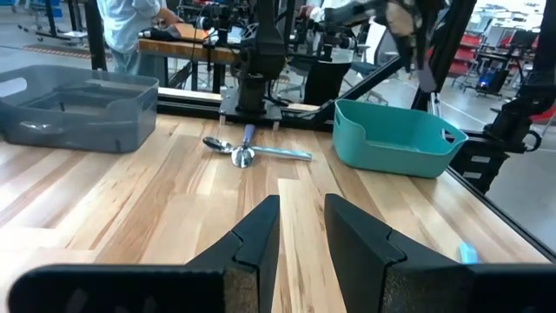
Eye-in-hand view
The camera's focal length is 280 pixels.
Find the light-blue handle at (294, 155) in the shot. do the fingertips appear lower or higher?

lower

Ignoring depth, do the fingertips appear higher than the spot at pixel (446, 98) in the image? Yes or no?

no

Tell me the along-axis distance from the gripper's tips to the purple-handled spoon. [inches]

12.9in

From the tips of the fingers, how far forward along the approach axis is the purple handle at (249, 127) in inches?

17.0in

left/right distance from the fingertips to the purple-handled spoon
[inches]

2.8in left

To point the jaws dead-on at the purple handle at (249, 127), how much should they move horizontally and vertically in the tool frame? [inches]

2.7in left, 2.8in down

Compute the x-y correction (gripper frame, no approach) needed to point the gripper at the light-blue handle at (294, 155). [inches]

0.5in right, 3.9in down

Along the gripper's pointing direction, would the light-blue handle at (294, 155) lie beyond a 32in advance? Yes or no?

no

